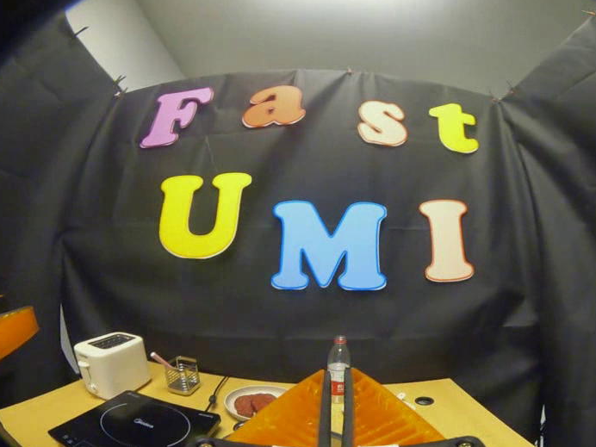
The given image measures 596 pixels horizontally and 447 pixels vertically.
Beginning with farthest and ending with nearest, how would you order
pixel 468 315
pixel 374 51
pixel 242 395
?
pixel 374 51 > pixel 468 315 > pixel 242 395

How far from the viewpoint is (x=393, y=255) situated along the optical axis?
2.604ft

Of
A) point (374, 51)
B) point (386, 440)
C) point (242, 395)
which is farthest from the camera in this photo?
point (374, 51)

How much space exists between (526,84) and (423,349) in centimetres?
125.9

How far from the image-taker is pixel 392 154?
89.0 cm

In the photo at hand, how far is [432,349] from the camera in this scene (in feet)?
2.264

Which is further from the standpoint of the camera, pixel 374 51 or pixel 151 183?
pixel 374 51

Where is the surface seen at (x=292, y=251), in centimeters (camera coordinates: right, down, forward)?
(-1.8, 9.7, 82.9)

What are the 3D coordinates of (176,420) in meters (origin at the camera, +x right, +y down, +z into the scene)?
(-0.264, 0.421, 0.372)

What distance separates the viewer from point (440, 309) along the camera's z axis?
72.2 centimetres

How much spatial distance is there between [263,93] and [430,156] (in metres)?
0.715

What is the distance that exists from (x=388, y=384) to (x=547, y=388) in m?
0.528

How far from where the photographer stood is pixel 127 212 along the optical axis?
2.911 ft

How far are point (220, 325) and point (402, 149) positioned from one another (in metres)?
0.902

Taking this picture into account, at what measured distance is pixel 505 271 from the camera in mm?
702

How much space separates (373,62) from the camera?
1.831 metres

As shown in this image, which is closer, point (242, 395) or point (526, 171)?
point (242, 395)

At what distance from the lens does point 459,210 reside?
0.795 m

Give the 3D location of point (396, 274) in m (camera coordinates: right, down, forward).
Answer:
(0.296, 0.170, 0.776)

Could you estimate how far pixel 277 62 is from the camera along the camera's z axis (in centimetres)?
201.3

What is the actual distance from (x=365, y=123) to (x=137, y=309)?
3.645ft

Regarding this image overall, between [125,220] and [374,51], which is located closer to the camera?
[125,220]

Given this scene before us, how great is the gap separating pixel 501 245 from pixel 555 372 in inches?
20.22
